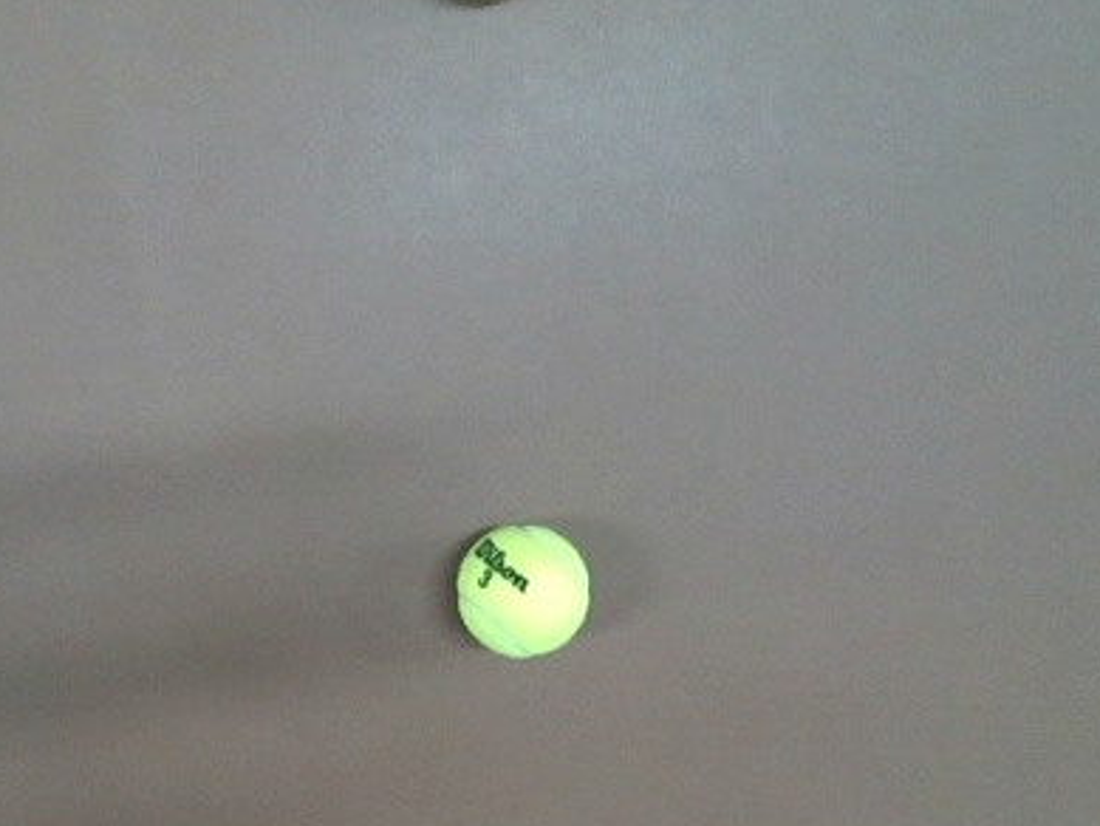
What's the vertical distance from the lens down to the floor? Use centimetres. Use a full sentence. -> The lens's height over the floor is 57.8 centimetres.
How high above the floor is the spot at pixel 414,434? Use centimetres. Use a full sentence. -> The spot at pixel 414,434 is 0.0 centimetres above the floor.
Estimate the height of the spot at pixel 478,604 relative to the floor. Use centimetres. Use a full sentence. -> Relative to the floor, the height of the spot at pixel 478,604 is 4.8 centimetres.
